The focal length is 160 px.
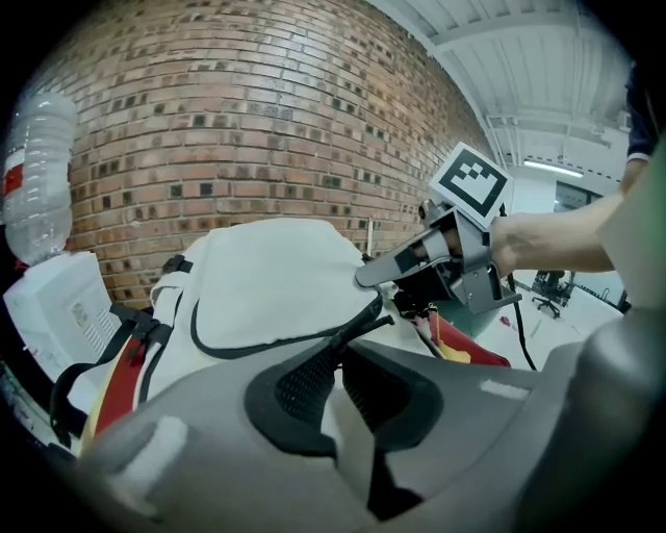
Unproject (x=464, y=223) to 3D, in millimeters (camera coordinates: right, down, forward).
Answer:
(109, -33, 109)

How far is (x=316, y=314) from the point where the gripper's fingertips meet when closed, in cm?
5.7

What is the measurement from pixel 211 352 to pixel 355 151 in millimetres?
816

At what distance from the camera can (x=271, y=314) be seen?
152 millimetres

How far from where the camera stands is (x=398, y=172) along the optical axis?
2.612ft

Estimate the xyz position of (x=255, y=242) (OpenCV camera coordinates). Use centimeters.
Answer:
(-13.6, -3.5, 24.8)

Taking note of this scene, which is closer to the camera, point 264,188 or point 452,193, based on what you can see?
point 452,193

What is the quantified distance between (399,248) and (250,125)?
0.635 m

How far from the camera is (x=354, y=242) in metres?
0.816

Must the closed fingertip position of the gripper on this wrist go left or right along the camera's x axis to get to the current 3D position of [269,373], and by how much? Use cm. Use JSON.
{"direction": "left", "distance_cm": 3.8}

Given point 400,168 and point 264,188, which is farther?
point 400,168

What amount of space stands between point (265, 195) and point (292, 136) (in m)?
0.247

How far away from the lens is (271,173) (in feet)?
1.658

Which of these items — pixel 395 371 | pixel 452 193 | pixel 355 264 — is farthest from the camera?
pixel 355 264

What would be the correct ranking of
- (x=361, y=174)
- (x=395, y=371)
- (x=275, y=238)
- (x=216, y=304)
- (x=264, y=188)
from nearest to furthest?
(x=395, y=371)
(x=216, y=304)
(x=275, y=238)
(x=264, y=188)
(x=361, y=174)

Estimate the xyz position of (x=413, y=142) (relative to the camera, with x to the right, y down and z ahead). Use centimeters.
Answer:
(48.4, -75.0, 77.5)

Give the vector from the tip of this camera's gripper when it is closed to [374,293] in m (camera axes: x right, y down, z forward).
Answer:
(0.039, -0.016, 0.076)

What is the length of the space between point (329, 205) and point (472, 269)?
63.3cm

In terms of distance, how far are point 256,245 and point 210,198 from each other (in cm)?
40.1

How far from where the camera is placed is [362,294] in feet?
0.602

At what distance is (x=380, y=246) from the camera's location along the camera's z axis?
928 mm

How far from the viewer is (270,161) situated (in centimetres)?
48.7

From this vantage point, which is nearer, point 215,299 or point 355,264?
point 215,299

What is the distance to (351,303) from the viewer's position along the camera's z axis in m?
0.174

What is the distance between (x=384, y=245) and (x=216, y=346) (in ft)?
3.099

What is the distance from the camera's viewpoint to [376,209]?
32.02 inches

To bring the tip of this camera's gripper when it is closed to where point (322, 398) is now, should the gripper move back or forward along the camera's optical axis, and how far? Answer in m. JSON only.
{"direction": "back", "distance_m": 0.026}
